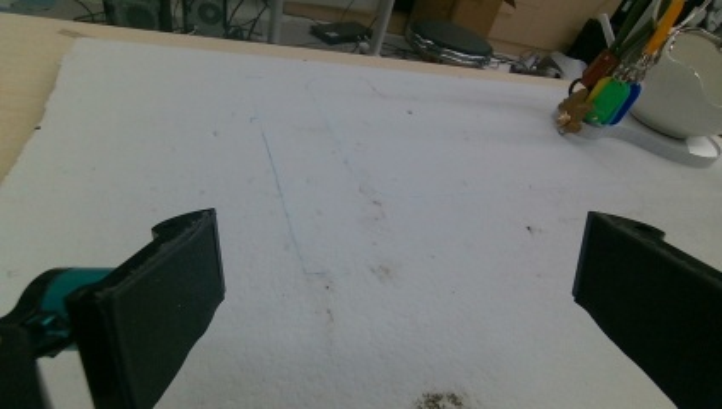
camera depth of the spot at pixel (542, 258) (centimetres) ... 24.8
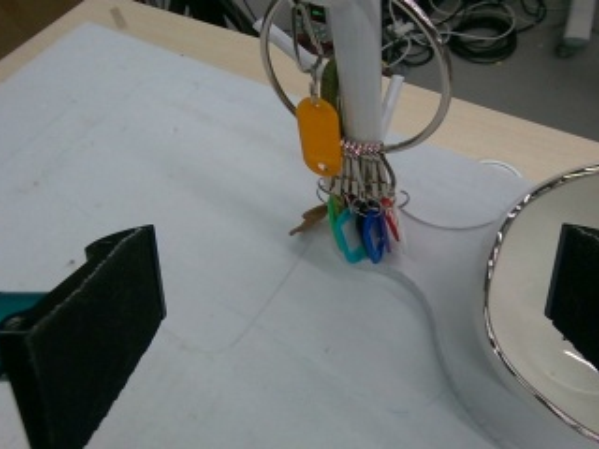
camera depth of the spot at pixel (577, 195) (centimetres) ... 19.2
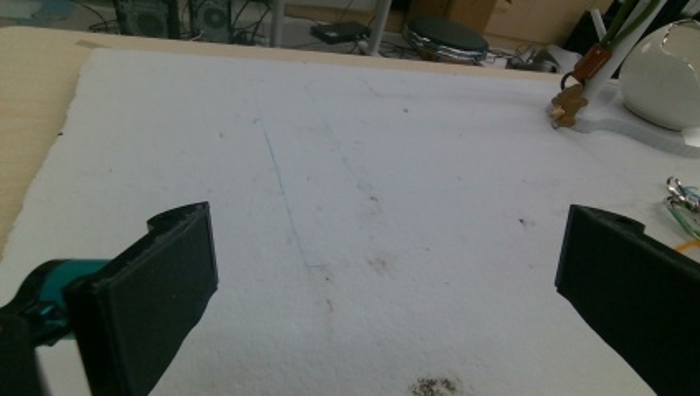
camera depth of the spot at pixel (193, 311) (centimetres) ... 7.8
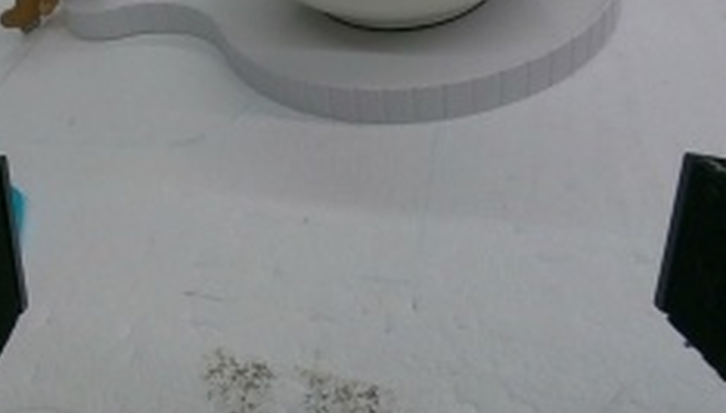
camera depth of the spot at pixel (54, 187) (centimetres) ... 23.5
